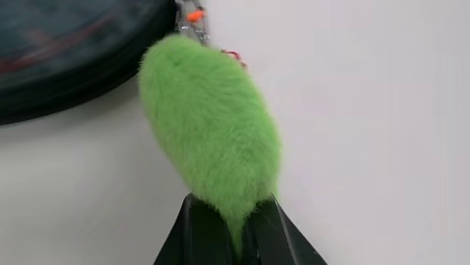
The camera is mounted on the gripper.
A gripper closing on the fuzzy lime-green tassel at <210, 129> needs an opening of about 2.6cm.
